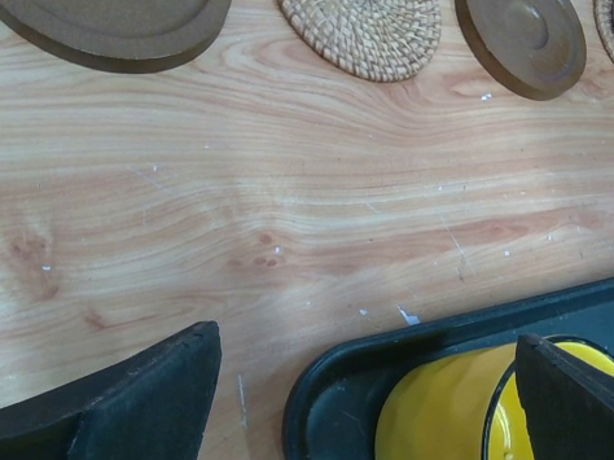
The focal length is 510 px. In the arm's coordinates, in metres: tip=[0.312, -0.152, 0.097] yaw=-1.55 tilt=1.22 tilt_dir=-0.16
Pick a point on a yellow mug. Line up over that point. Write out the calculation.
Yellow mug: at (464, 459)
Where the gripper would land: (280, 370)
Gap right in the picture ≈ 0.044 m
Gap up in the picture ≈ -0.034 m
Picture right, in the arm's axes = (cos(yaw), sin(yaw)) = (cos(-1.55), sin(-1.55)) = (0.021, -1.000)
Picture up, in the arm's axes = (-sin(yaw), cos(yaw)) = (1.000, 0.021)
Move = gap right * picture right + gap up * picture up = 0.044 * (0.021, -1.000) + (-0.034) * (1.000, 0.021) = (-0.033, -0.045) m
Goal = tip + move = (0.312, -0.152) + (-0.033, -0.045) = (0.279, -0.197) m
Length of the move = sqrt((-0.033)^2 + (-0.045)^2) = 0.056 m
Lined up before the move (within 0.02 m)? 0.056 >= 0.02, so no
